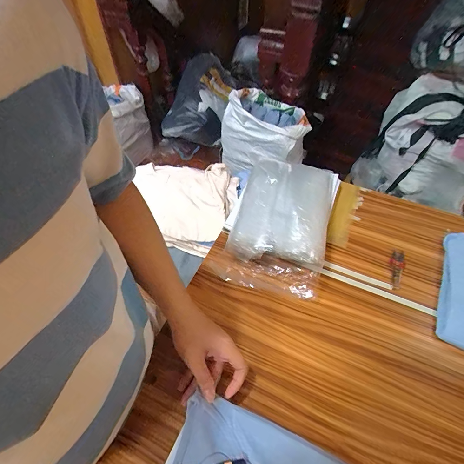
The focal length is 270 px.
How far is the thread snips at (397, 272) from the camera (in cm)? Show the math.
Endpoints: (396, 250), (396, 288)
Real size: about 7.8 cm
Size in the image = 288 - 250 = 38 px
Distance = focal length * real size / size in the image = 270 * 7.8 / 38 = 55.4 cm
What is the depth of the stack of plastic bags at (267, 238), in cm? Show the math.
Endpoints: (290, 163), (263, 290)
Real size: about 27.8 cm
Size in the image = sqrt((290 - 263)^2 + (290 - 163)^2) = 130 px
Distance = focal length * real size / size in the image = 270 * 27.8 / 130 = 57.7 cm
